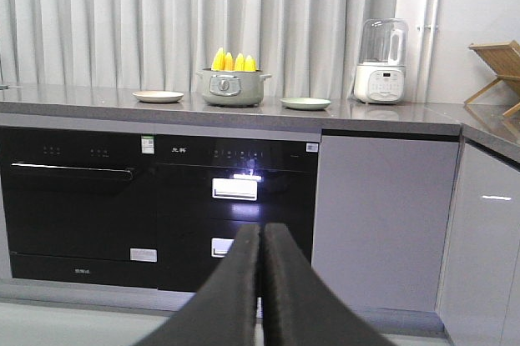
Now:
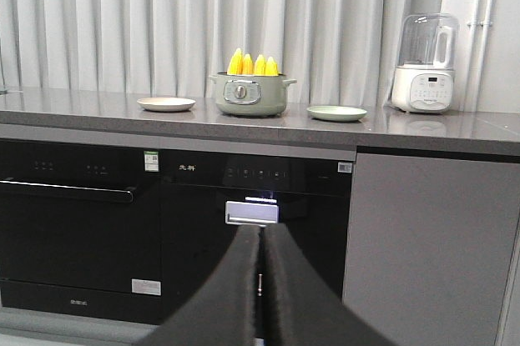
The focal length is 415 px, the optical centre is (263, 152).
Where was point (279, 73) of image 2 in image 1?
[256, 69]
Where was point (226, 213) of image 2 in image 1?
[213, 189]
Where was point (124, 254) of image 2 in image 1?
[124, 227]
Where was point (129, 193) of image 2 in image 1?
[129, 172]
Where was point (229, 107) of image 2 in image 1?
[214, 99]
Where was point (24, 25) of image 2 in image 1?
[22, 26]
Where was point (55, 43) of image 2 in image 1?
[51, 43]
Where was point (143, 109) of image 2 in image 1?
[138, 101]
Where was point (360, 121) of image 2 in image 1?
[325, 109]
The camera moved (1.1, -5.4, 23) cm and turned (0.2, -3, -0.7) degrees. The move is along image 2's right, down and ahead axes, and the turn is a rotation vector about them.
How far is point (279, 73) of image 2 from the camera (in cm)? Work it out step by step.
Match in image 1: (256, 69)
Lens distortion: small
With the camera's turn undone = (256, 69) rotated by (-0.2, 3, 0.7) degrees = (279, 71)
Parallax in y = 71 − 73 = -2 px, too small to triangulate
Estimated depth ≈ 144.4 cm
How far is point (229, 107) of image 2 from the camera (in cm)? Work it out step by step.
Match in image 1: (214, 99)
Lens distortion: small
With the camera's turn undone = (214, 99) rotated by (-0.2, 3, 0.7) degrees = (237, 100)
Parallax in x = 237 − 229 = 8 px, too small to triangulate
Estimated depth ≈ 132.1 cm
